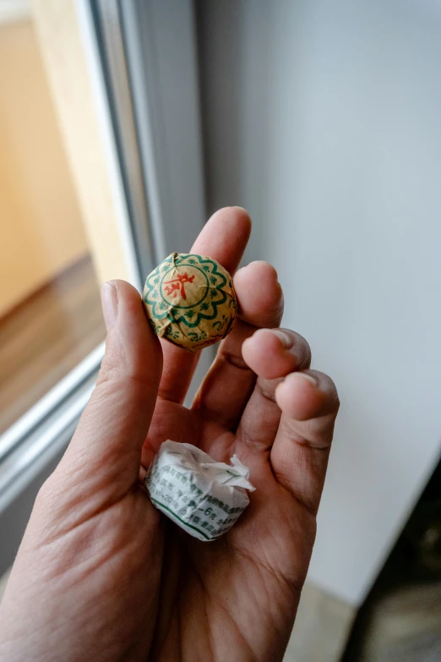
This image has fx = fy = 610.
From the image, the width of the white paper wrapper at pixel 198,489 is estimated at 2.5 cm.
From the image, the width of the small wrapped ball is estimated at 2.3 cm.
